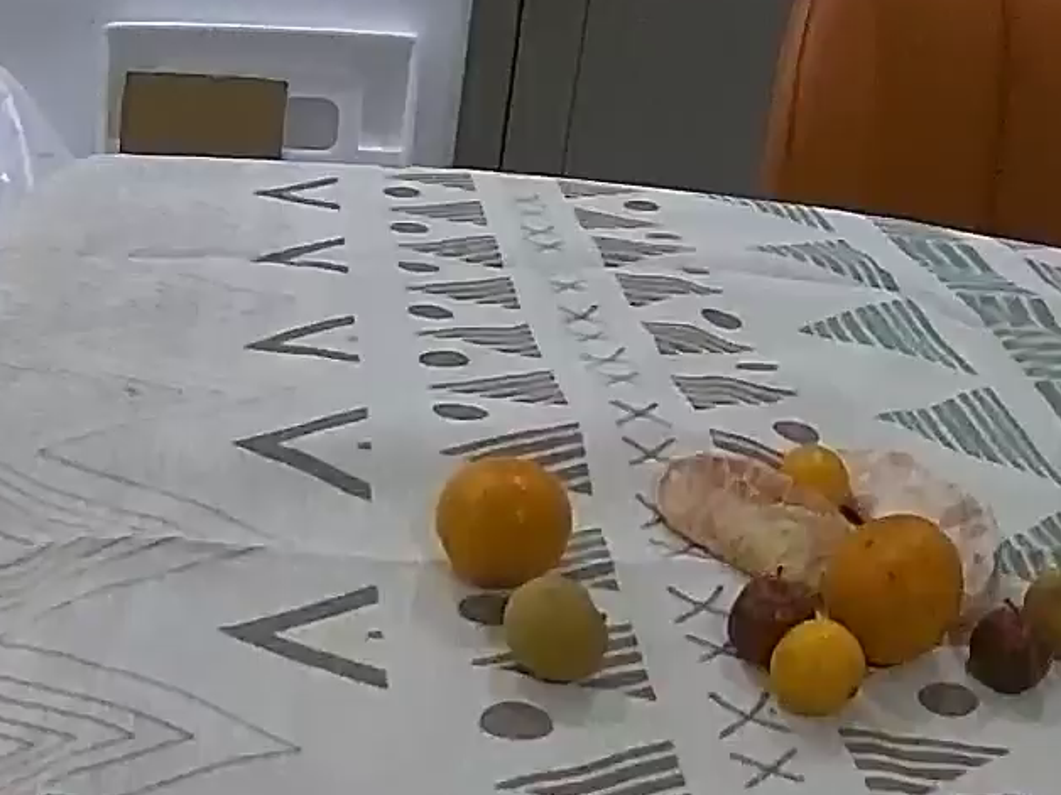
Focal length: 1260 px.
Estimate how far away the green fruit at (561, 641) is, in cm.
33.2
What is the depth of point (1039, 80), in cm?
92.9
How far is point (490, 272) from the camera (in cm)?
54.6
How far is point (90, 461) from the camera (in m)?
0.38
